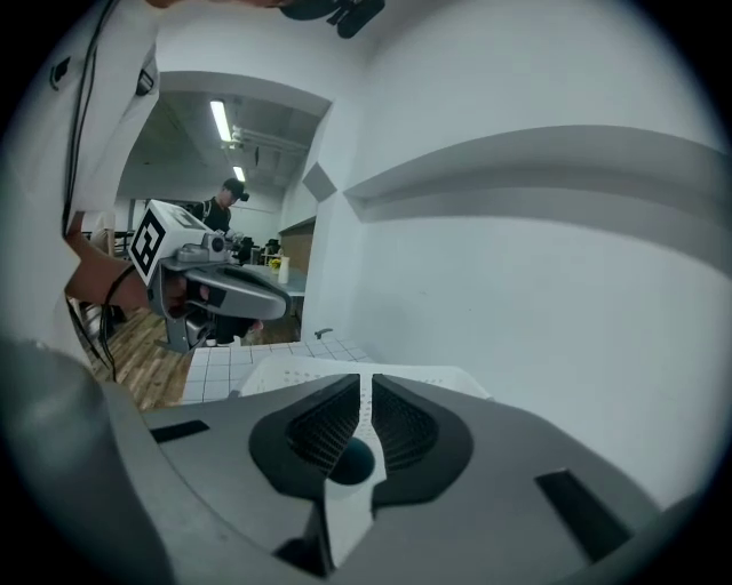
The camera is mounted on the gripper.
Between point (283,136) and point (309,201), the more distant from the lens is point (283,136).
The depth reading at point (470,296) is 47cm.
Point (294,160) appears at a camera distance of 340cm.
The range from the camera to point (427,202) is 61cm.
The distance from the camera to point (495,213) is 40cm.
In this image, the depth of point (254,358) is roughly 49cm.
